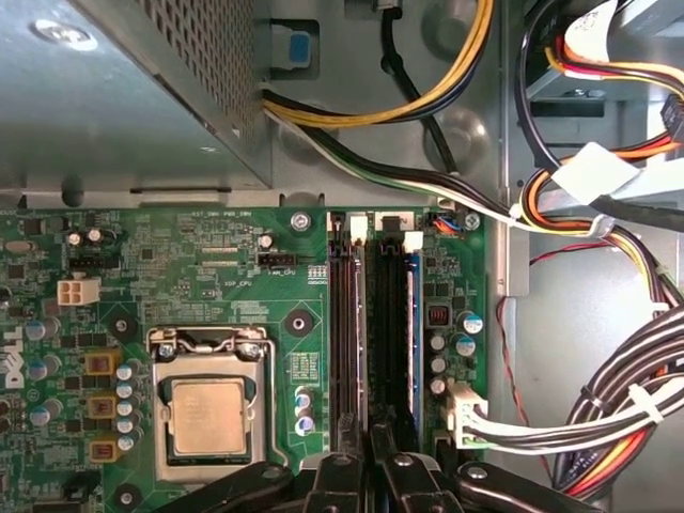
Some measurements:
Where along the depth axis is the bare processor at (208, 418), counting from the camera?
Maybe 17.7cm.
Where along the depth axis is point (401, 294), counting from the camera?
Maybe 16.9cm.
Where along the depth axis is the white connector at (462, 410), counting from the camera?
Maybe 16.2cm.
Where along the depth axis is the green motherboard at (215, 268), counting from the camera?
Maybe 18.1cm.
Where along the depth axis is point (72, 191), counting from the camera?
Maybe 18.6cm.
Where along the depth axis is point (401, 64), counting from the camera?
Maybe 18.9cm.
